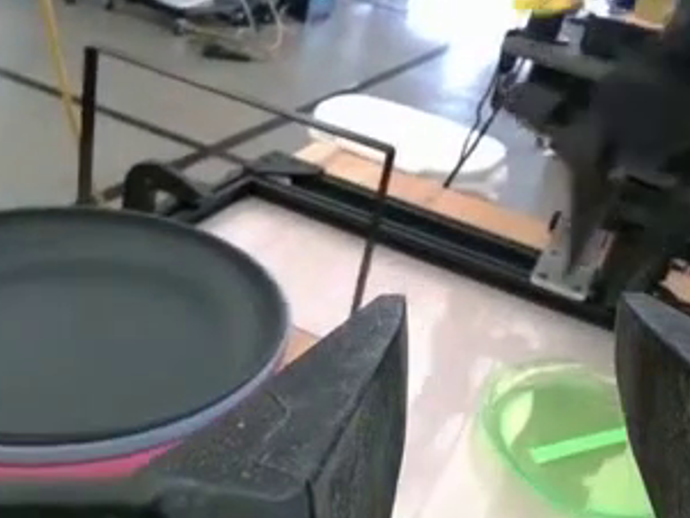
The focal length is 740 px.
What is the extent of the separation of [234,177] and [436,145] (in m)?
0.824

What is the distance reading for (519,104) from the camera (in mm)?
443

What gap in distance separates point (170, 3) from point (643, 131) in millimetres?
4012

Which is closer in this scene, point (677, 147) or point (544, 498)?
point (677, 147)

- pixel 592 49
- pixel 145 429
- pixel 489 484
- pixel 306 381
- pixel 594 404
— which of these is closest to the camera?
pixel 306 381

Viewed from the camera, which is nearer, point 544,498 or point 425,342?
point 544,498

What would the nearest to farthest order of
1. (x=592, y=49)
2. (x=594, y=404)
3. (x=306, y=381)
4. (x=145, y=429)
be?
1. (x=306, y=381)
2. (x=145, y=429)
3. (x=594, y=404)
4. (x=592, y=49)

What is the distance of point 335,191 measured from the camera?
74.0cm

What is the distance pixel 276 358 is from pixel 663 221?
1.178 feet

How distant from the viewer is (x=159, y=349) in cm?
42.0

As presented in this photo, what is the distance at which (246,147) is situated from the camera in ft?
9.808

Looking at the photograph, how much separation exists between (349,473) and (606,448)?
465 millimetres

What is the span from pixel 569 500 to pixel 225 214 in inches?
15.30

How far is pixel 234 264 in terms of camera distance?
17.76 inches

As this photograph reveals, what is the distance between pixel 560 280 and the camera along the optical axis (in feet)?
2.120

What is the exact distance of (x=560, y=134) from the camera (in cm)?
40.4

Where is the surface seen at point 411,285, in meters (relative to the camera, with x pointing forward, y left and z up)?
(0.641, -0.059, -0.022)

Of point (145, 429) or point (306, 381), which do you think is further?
point (145, 429)

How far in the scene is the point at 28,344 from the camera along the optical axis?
0.408 meters

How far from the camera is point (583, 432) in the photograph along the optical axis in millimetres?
498

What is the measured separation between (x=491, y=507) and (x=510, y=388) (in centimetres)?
11.4

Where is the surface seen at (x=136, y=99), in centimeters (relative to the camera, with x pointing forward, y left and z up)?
(313.0, 83.7, 65.5)

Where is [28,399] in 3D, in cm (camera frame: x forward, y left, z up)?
(37.4, 14.5, -6.5)
